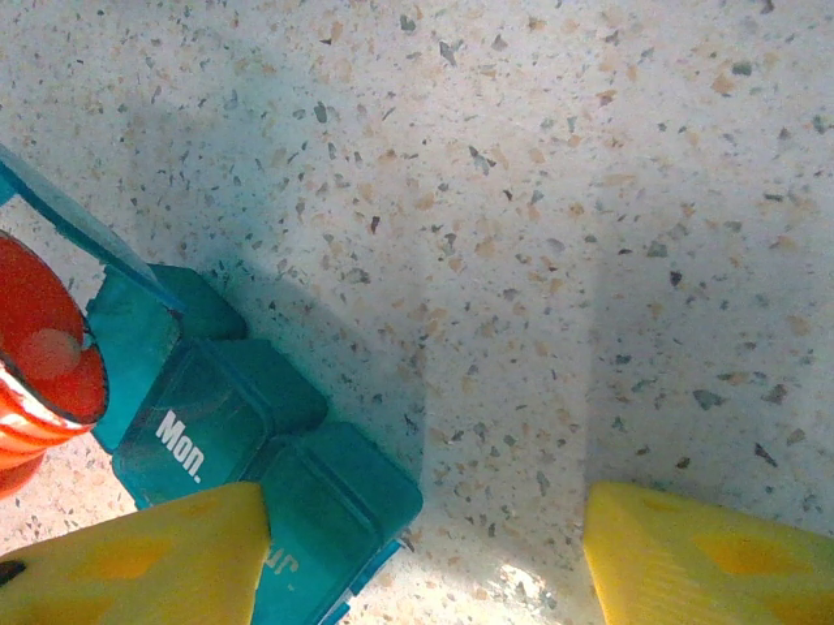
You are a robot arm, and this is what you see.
[request] Suppose I mirror this picture across its horizontal axis. Would the thin translucent teal lid near 78,222 then appear on the right or left?
[reply] Left.
[request] Does the right half of the photo contain less or more of the teal pill box near 249,451 than the left half?
[reply] Less.
